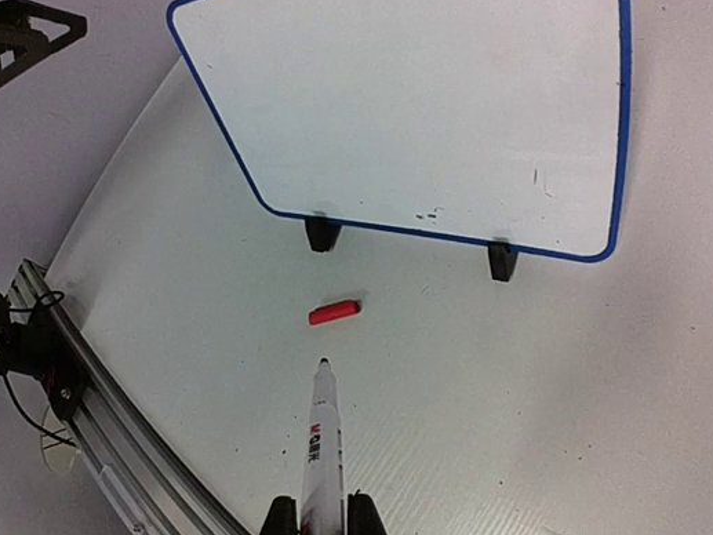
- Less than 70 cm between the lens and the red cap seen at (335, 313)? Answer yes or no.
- Yes
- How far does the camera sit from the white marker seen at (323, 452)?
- 11.3 cm
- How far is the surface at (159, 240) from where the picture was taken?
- 52.6 cm
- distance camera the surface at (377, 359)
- 36.0 cm
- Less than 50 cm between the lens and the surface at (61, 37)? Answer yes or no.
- Yes
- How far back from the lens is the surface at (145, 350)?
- 47.5 cm
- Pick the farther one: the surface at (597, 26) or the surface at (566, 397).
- The surface at (566, 397)
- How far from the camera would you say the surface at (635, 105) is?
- 33.6 cm
